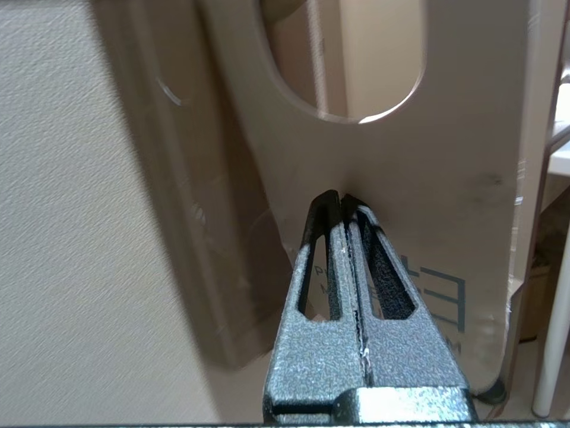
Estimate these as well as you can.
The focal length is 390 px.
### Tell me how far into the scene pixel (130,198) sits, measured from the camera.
14.1 cm

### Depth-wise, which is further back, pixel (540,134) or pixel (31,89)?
pixel (540,134)

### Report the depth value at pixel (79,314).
14.2 cm

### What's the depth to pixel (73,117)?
12.6 cm

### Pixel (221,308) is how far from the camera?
16.4 cm

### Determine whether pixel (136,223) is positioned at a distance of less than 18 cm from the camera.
yes

